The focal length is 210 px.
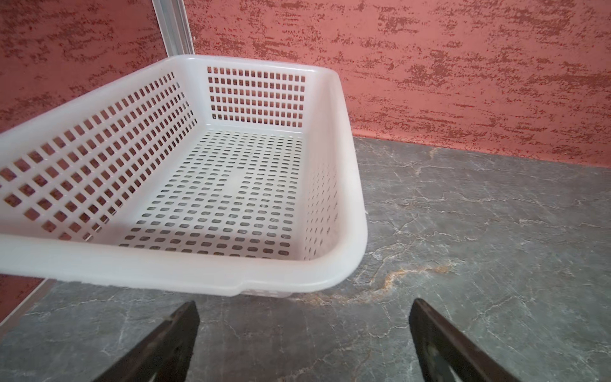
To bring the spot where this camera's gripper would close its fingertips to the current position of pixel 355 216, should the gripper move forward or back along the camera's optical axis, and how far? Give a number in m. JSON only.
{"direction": "forward", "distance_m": 0.029}

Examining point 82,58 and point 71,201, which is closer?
point 71,201

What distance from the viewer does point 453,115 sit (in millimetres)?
401

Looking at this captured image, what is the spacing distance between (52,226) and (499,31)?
56.0 cm

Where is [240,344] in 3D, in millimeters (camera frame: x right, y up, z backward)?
(-49, -111, -165)

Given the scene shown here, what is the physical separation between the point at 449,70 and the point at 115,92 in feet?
1.511

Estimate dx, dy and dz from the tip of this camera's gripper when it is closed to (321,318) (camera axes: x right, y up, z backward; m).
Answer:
(0.016, -0.053, -0.090)

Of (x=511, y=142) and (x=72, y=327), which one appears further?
(x=511, y=142)

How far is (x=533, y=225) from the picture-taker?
0.918ft

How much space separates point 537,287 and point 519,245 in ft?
0.170

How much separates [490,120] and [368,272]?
1.271 ft

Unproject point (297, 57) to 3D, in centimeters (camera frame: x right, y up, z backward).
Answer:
(-1.0, 21.8, -37.8)

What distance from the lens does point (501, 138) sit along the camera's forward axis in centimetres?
41.5

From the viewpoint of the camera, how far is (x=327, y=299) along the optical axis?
0.196m

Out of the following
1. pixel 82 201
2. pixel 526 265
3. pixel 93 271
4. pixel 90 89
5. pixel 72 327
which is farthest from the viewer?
pixel 90 89

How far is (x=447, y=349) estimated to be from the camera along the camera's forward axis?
70 mm

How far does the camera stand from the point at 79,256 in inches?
3.95

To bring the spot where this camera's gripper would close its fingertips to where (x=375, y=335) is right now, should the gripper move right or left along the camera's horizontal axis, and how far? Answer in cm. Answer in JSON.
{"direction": "right", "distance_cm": 6.1}

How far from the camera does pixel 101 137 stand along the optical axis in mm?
197

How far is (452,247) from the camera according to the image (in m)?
0.247

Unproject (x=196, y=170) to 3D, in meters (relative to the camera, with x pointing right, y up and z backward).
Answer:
(-0.141, 0.024, -0.284)

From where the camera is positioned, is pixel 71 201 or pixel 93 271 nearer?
pixel 93 271

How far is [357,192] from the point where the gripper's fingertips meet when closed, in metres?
0.074

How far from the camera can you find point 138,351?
0.067m

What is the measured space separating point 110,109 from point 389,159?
37.0 centimetres

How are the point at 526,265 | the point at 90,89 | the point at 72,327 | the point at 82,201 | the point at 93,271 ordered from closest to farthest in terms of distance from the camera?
1. the point at 93,271
2. the point at 72,327
3. the point at 82,201
4. the point at 526,265
5. the point at 90,89

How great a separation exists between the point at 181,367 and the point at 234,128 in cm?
31.7
